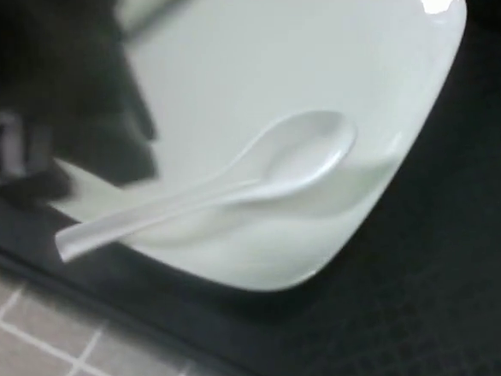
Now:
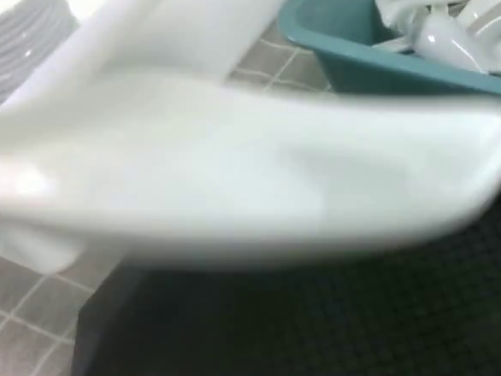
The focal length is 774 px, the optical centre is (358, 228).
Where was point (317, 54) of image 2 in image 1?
out of view
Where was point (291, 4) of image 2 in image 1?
out of view
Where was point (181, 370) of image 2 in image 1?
hidden
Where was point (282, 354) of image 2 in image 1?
hidden
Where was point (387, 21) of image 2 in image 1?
out of view
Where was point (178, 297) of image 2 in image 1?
hidden
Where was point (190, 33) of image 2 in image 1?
out of view
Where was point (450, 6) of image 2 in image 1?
out of view
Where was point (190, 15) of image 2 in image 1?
out of view
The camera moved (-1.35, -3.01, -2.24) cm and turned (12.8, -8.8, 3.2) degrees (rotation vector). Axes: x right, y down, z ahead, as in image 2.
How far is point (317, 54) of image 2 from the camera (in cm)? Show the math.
In image 1: out of view, so can't triangulate
Estimated depth ≈ 53.4 cm
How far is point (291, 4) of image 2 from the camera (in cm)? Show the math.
In image 1: out of view, so can't triangulate
Estimated depth ≈ 54.6 cm
